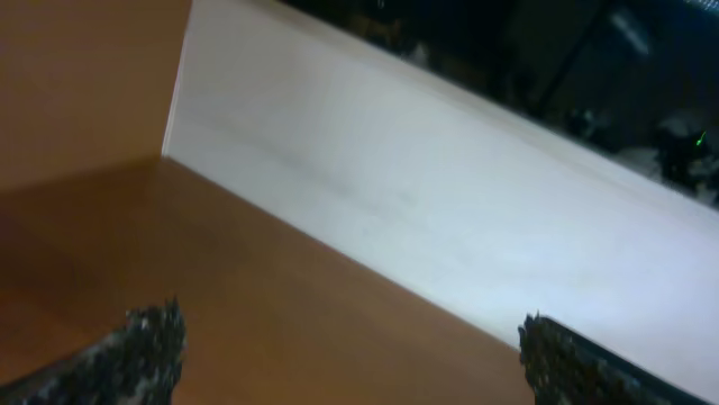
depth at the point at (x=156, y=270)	50.8 cm
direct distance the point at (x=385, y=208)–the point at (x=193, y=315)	38.3 cm
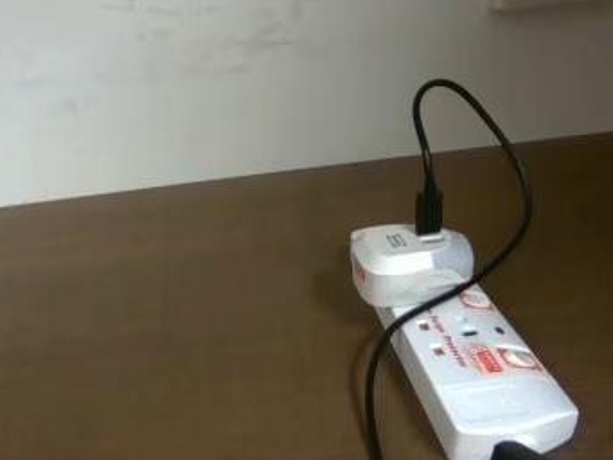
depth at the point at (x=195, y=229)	52.8 cm
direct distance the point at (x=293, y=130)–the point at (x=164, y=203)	15.5 cm
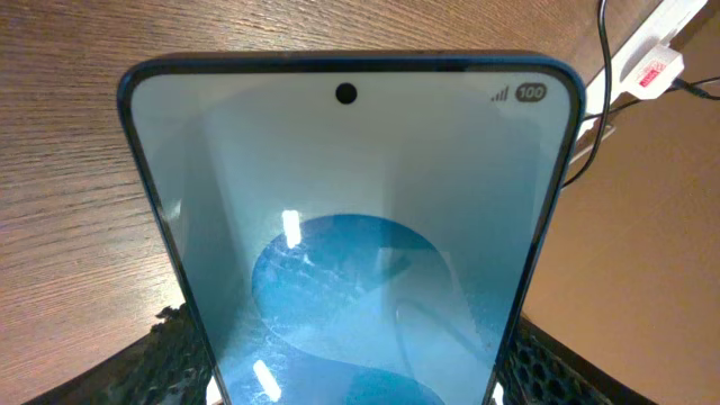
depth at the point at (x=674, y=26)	36.5 cm
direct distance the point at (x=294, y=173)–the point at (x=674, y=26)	47.7 cm
